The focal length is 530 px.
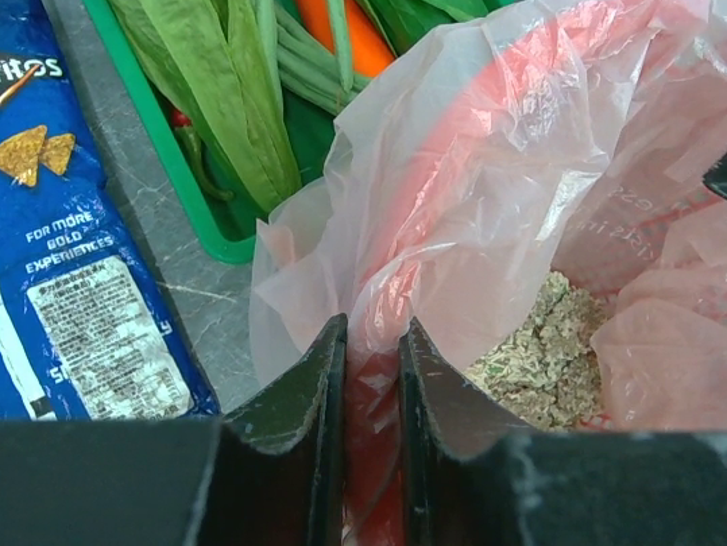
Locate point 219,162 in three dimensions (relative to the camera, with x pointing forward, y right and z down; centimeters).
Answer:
(32.0, -8.7, -6.7)

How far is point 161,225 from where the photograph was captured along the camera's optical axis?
336 millimetres

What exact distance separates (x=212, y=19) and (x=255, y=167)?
8.0 centimetres

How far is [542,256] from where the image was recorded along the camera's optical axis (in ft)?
0.546

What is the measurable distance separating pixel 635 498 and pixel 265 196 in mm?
300

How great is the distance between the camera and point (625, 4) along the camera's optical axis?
0.501 feet

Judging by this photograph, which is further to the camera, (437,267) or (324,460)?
(437,267)

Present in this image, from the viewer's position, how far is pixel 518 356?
0.353 m

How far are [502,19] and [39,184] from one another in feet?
0.850

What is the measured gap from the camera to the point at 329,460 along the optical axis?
8.2 centimetres

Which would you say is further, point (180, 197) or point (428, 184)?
point (180, 197)

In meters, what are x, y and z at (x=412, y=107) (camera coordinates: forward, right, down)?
(0.138, 0.013, -0.044)

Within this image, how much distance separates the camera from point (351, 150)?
0.158 metres

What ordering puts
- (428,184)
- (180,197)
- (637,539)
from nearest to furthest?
1. (637,539)
2. (428,184)
3. (180,197)

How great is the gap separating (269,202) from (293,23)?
121mm

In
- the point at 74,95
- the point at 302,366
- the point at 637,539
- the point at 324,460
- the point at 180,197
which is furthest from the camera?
the point at 74,95

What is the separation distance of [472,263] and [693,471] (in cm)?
12.3

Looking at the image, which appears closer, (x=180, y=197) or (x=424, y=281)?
(x=424, y=281)

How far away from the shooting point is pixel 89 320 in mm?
291

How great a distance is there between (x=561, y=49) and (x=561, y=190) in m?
0.042

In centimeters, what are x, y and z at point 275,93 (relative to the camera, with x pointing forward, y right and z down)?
(31.5, -5.2, -10.7)

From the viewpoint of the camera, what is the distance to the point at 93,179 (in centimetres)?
29.9

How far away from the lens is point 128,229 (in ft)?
1.010
